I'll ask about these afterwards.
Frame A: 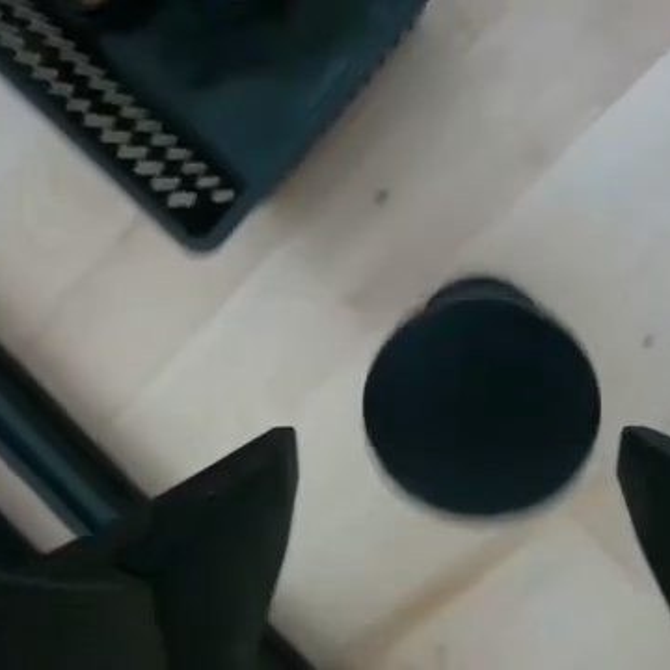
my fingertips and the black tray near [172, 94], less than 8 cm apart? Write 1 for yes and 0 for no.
0
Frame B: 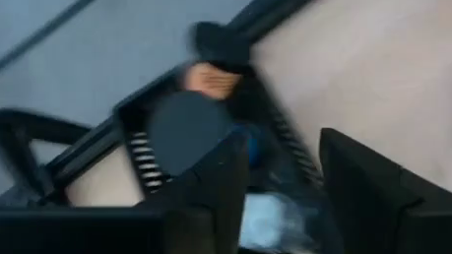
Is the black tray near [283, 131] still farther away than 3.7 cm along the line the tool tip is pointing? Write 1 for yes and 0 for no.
1
